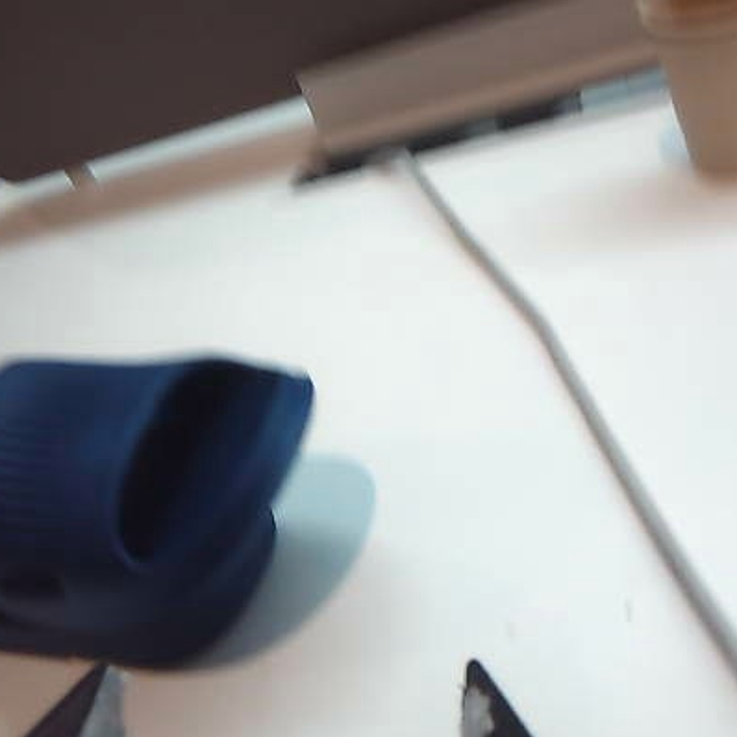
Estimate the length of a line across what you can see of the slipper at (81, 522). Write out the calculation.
Actual span: about 13.1 cm
Opposite edges: (66, 655), (100, 366)
Apparent span = sqrt((100 - 66)^2 + (655 - 366)^2) = 291 px
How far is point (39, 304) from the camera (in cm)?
71.7
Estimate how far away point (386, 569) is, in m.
0.35
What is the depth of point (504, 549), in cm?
33.0
